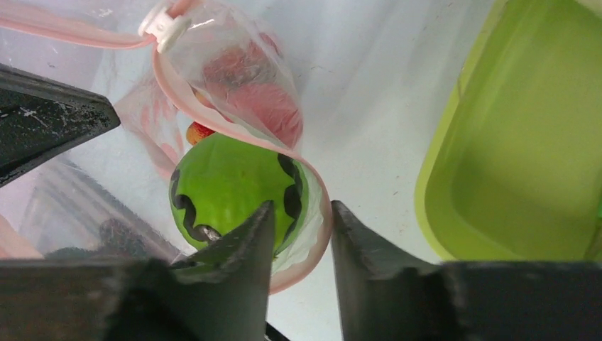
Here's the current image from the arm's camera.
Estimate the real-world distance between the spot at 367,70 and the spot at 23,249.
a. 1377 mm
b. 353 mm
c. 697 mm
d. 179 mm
c
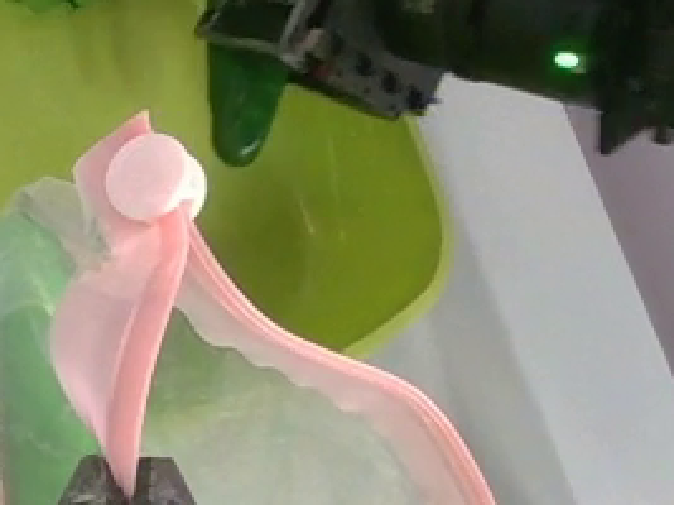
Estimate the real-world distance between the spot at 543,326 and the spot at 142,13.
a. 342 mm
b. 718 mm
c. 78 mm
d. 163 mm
a
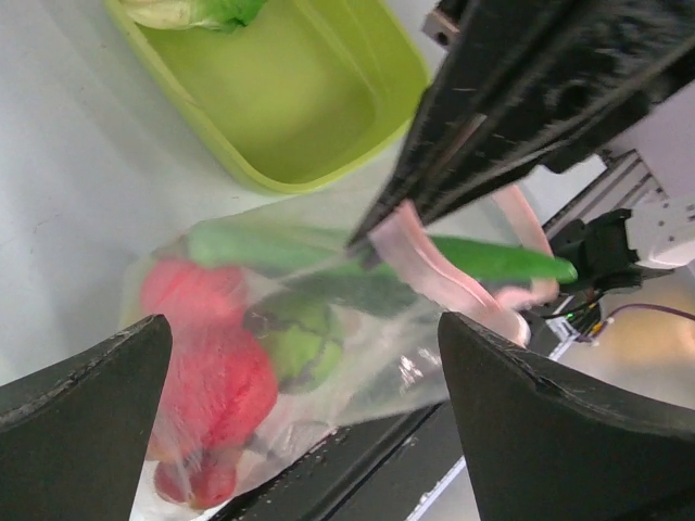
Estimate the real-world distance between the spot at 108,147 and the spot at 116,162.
18 mm
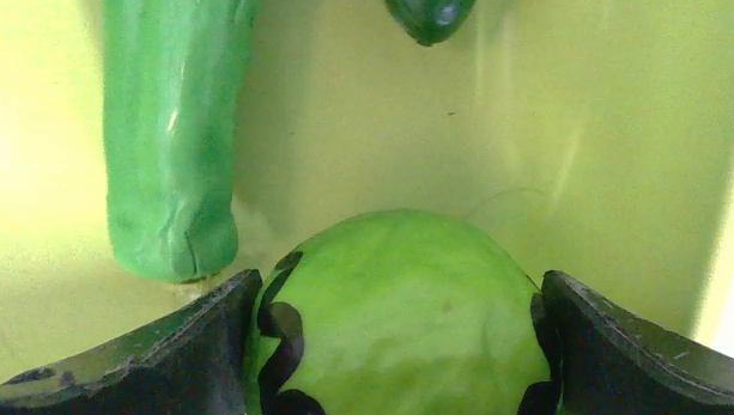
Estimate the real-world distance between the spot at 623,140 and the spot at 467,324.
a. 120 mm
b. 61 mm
b
